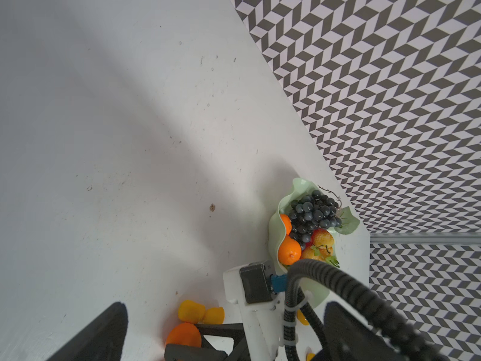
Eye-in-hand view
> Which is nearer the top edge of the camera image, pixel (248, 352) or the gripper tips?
the gripper tips
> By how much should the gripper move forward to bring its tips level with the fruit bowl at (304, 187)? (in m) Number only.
0.303
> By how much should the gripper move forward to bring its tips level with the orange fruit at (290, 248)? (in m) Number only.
0.196
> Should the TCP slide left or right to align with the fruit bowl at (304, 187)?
right
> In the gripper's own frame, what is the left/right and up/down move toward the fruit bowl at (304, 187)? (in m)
right by 0.181, down by 0.088
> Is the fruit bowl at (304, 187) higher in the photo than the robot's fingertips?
yes
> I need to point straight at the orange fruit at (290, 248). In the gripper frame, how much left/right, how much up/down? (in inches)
right by 4.9, down by 5.6
